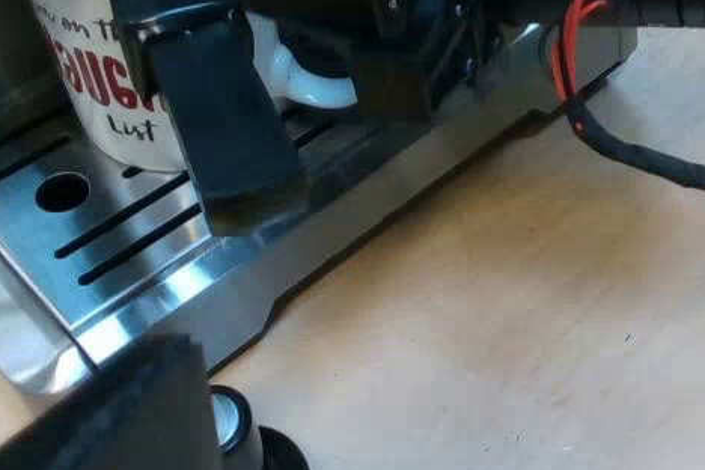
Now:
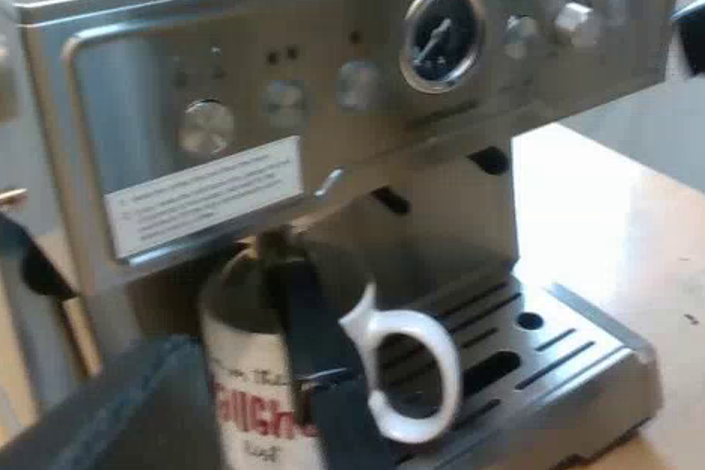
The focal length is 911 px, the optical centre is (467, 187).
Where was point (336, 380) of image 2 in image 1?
[193, 23]
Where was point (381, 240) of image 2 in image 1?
out of view
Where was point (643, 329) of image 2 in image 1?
out of view
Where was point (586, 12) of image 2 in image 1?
out of view
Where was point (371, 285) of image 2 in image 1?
out of view
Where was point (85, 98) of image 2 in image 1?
out of view
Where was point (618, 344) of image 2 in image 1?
out of view
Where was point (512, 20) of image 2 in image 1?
out of view
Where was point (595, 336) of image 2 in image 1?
out of view
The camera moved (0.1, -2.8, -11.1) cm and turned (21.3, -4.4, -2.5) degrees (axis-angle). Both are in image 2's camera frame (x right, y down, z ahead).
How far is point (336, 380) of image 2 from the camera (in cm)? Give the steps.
In image 1: (193, 23)
Lens distortion: small
With the camera's turn undone = (193, 23) rotated by (-21.3, 4.4, 2.5) degrees = (268, 355)
Parallax in x = 268 - 336 = -68 px
Pixels from centre = 268 - 467 = -199 px
Depth = (focal length × move right - pixels from centre × move ahead) / parallax = (911 × 0.1 - (-199) × (-11.1)) / (-68) = (91.1 - 2208.9) / (-68) = -2117.8 / (-68) = 31.1 cm
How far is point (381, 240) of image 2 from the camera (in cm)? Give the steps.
In image 1: out of view, so can't triangulate
Depth ≈ 53.2 cm
